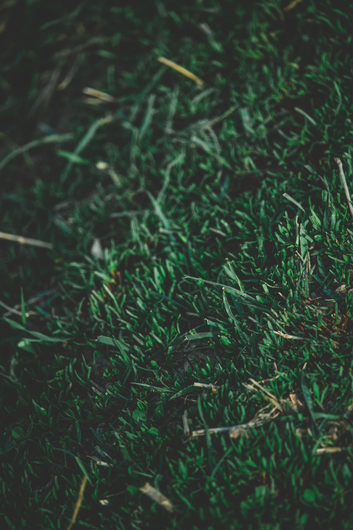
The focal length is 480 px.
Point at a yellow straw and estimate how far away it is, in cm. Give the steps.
Location: (181, 70)
Endpoints: (158, 57), (202, 83)
Apparent span = √((202 − 158)² + (83 − 57)²) = 51 px
Physical span ≈ 5.2 cm
Distance from the camera = focal length × physical span ÷ apparent span = 480 × 5.2 ÷ 51 = 48.9 cm
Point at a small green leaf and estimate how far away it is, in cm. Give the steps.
Location: (72, 157)
Endpoints: (56, 151), (90, 163)
Apparent span = √((90 − 56)² + (163 − 151)²) = 36 px
Physical span ≈ 3.6 cm
Distance from the camera = focal length × physical span ÷ apparent span = 480 × 3.6 ÷ 36 = 48.0 cm
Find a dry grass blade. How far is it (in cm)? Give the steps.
Location: (240, 427)
Endpoints: (192, 437), (278, 414)
Apparent span = √((278 − 192)² + (437 − 414)²) = 89 px
Physical span ≈ 5.9 cm
Distance from the camera = focal length × physical span ÷ apparent span = 480 × 5.9 ÷ 89 = 31.8 cm
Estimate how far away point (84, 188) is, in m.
0.49
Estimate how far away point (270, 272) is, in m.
0.37
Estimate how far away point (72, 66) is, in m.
0.56
